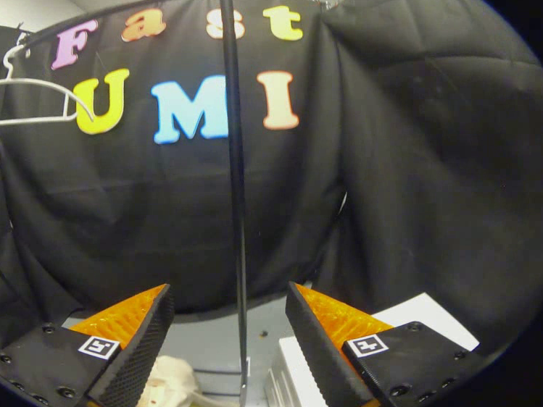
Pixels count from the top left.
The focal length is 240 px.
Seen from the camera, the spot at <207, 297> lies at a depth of 115.1 cm.
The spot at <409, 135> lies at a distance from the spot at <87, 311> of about 178.7 cm.
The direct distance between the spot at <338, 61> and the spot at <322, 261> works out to 113.3 cm.
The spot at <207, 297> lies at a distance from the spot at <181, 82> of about 120.5 cm.
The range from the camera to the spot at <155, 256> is 95.2 cm.
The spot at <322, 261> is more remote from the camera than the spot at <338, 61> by 47.1 cm.
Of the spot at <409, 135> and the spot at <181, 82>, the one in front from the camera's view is the spot at <409, 135>.
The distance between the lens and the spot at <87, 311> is 89.2 cm.
